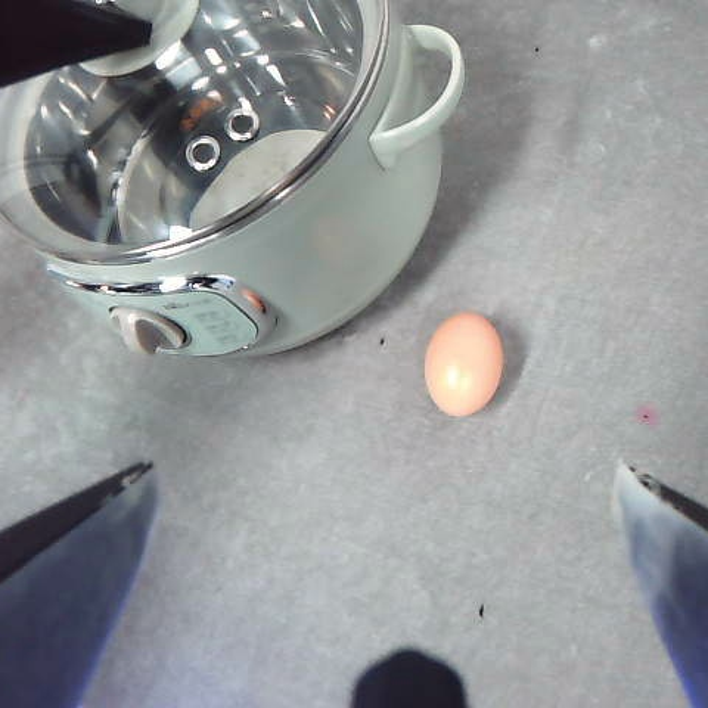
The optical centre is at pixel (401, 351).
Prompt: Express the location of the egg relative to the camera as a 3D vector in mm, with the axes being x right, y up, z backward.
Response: [35, -1, -353]

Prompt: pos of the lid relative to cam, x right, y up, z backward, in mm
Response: [-180, 118, -417]

